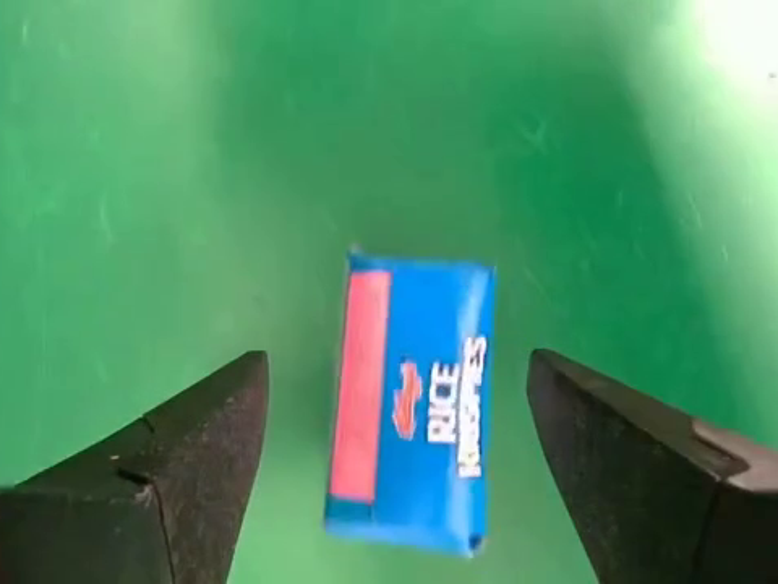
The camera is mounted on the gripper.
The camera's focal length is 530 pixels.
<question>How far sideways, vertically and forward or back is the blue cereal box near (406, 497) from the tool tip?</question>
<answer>I'd say 0.001 m to the left, 0.030 m down and 0.001 m back.</answer>
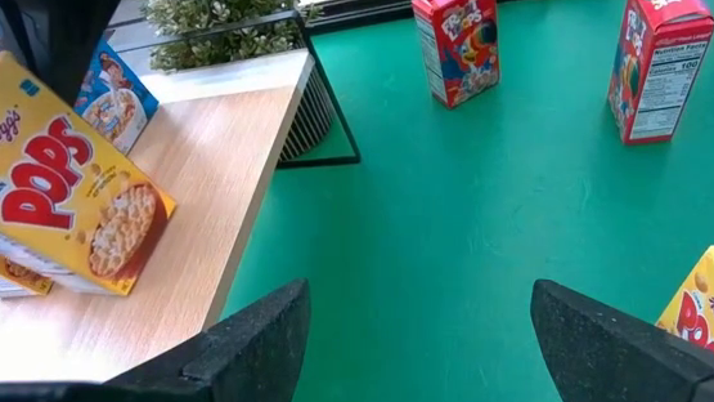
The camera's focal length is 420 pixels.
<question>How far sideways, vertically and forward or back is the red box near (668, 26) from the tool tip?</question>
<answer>I'd say 0.199 m to the right, 0.089 m up and 0.240 m forward.</answer>
